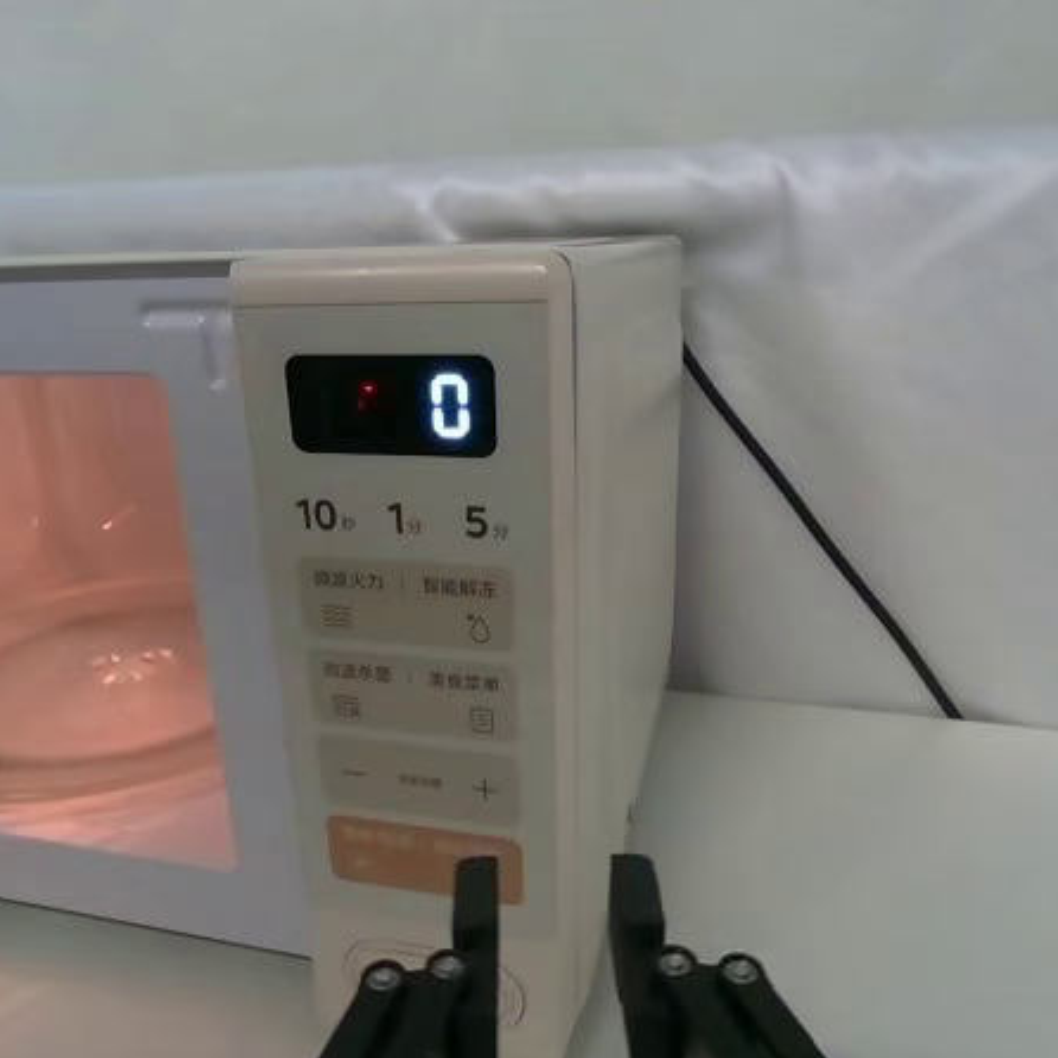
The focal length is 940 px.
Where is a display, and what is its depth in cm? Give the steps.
Position in the image: (354, 404)
Edges: (390, 357), (390, 454)
Apparent size = 454 - 357 = 97 px
Real size ≈ 2.3 cm
Depth = focal length * real size / apparent size = 940 * 2.3 / 97 = 22.3 cm
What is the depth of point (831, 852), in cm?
41.2
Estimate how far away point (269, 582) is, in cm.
24.9
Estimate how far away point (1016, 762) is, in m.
0.48
